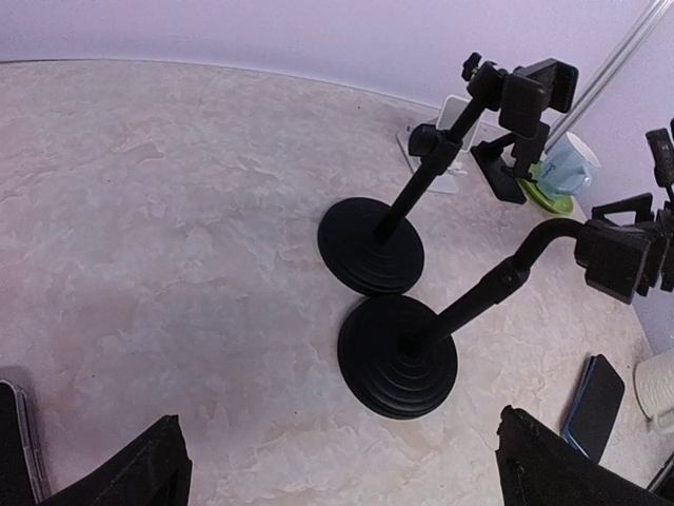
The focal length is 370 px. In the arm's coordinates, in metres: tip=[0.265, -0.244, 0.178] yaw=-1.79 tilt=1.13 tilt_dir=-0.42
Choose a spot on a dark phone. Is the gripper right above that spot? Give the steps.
Dark phone: at (595, 406)
Going straight down, the gripper lands at: (247, 467)
Gap right in the picture ≈ 0.386 m
Gap up in the picture ≈ 0.038 m
Picture right, in the arm's axes = (cos(yaw), sin(yaw)) = (cos(-1.79), sin(-1.79)) = (-0.217, -0.976)
Picture up, in the arm's axes = (-sin(yaw), cos(yaw)) = (0.976, -0.217)
Move = gap right × picture right + gap up × picture up = 0.386 × (-0.217, -0.976) + 0.038 × (0.976, -0.217) = (-0.047, -0.385) m
Target = tip + move = (0.265, -0.244) + (-0.047, -0.385) = (0.218, -0.629) m
Distance to move = √((-0.047)² + (-0.385)²) = 0.388 m
Lined up (within 0.02 m)? 0.388 ≥ 0.02, so no
